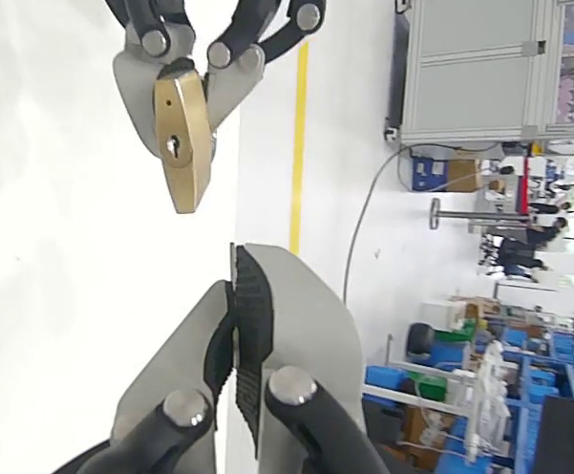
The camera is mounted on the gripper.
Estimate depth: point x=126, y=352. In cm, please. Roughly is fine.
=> ~35 cm
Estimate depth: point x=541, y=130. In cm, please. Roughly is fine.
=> ~280 cm
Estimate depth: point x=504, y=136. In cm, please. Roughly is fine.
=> ~287 cm
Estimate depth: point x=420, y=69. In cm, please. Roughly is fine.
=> ~311 cm
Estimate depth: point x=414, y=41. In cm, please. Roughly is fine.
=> ~313 cm
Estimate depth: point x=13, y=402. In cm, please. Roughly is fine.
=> ~27 cm
